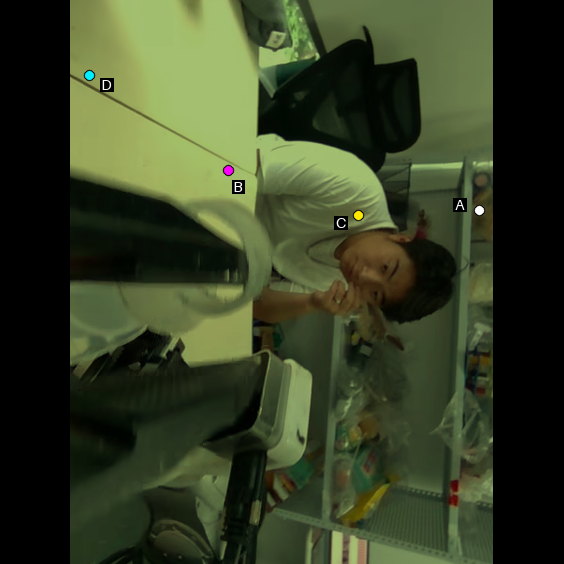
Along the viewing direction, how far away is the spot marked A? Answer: 141.8 centimeters or so.
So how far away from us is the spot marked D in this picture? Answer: Depth: 32.2 centimeters.
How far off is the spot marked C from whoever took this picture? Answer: Roughly 87.7 centimeters from the viewpoint.
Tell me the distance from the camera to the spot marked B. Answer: 55.4 centimeters from the camera.
